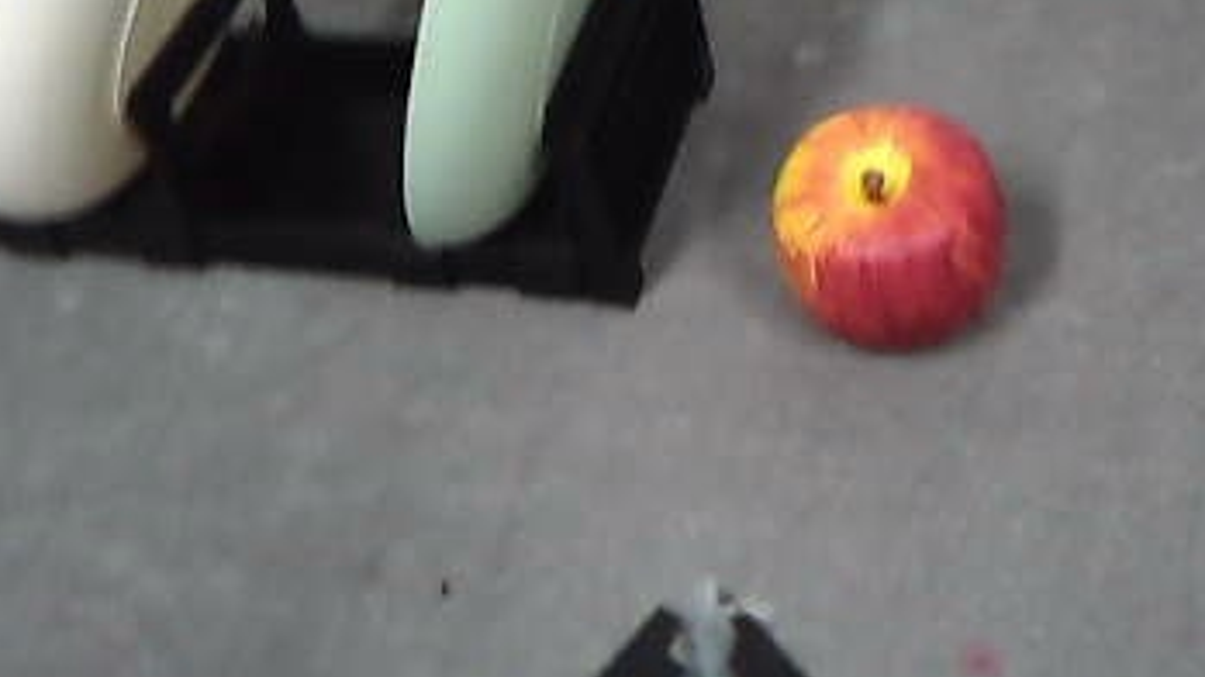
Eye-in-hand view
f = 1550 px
Q1. How wide is the apple, so I know how far to open the claw (inches)? Tell me briefly.
A1. Maybe 2.7 in.

